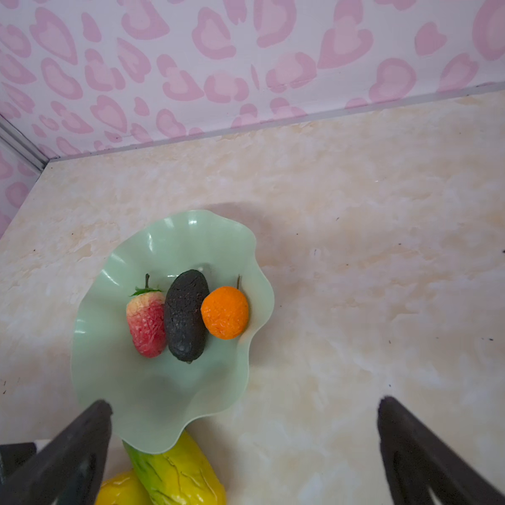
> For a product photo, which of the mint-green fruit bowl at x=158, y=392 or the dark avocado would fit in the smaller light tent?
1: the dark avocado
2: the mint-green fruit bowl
1
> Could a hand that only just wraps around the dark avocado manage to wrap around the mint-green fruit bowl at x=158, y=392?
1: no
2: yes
1
